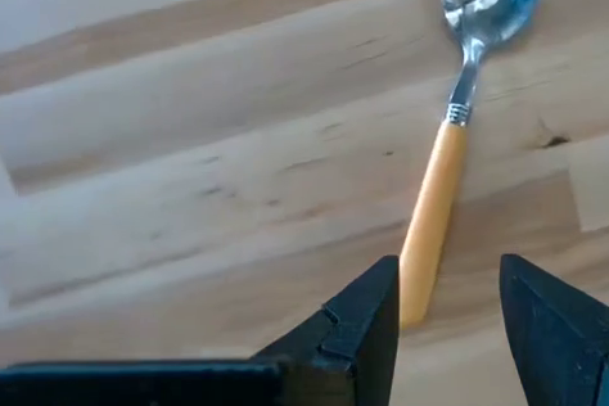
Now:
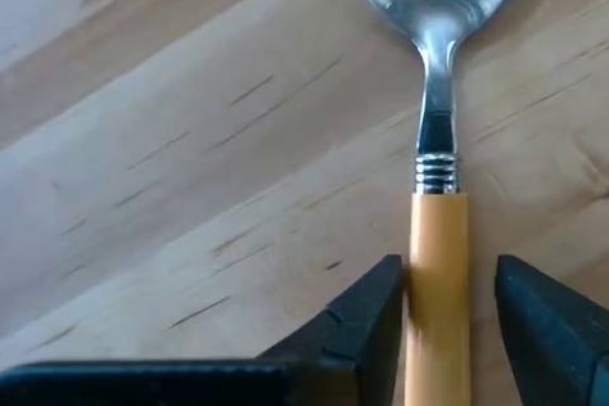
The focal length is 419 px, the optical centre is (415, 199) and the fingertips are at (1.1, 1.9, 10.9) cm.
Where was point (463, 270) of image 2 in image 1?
[457, 172]
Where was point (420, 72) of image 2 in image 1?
[461, 59]
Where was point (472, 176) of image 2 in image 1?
[474, 120]
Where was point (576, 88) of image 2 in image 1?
[540, 86]
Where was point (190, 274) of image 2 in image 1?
[301, 140]
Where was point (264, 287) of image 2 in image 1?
[343, 156]
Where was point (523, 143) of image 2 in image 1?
[506, 108]
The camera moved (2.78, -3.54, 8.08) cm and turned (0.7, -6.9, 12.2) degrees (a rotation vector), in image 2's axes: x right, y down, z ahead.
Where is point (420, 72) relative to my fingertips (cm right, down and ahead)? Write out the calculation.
Match in image 1: (461, 59)
Lens distortion: small
With the camera's turn undone = (461, 59) rotated by (-0.7, 6.9, -12.2) degrees = (482, 50)
Parallax in x = 482 - 420 = 62 px
Pixels from centre = 482 - 415 = 67 px
Depth = (focal length * move right - pixels from centre * move ahead) / parallax = (419 * 2.78 - 67 * 8.08) / 62 = (1164.82 - 541.36) / 62 = 623.46 / 62 = 10.1 cm
Right of the camera = (x - centre x) * depth / focal length = (420 - 415) * 10.1 / 419 = 0.1 cm
Down from the camera = (y - centre y) * depth / focal length = (72 - 199) * 10.1 / 419 = -3.1 cm
Offset = (right, down, depth) - fingertips = (0.1, -3.1, 10.1) - (1.1, 1.9, 10.9) = (-1.0, -5.0, -0.8) cm
Between the fingers? no
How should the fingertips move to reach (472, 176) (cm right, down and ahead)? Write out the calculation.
Match in image 1: (474, 120)
Lens distortion: small
With the camera's turn undone = (474, 120) rotated by (-0.7, 6.9, -12.2) degrees = (508, 107)
Parallax in y = 107 - 176 = -69 px
Pixels from centre = 107 - 199 = -92 px
Depth = (focal length * move down - pixels from centre * move ahead) / parallax = (419 * (-3.54) - (-92) * 8.08) / (-69) = (-1483.26 - (-743.36)) / (-69) = -739.9 / (-69) = 10.7 cm
Right of the camera = (x - centre x) * depth / focal length = (472 - 415) * 10.7 / 419 = 1.5 cm
Down from the camera = (y - centre y) * depth / focal length = (176 - 199) * 10.7 / 419 = -0.6 cm
Offset = (right, down, depth) - fingertips = (1.5, -0.6, 10.7) - (1.1, 1.9, 10.9) = (0.4, -2.5, -0.2) cm
Between the fingers? no
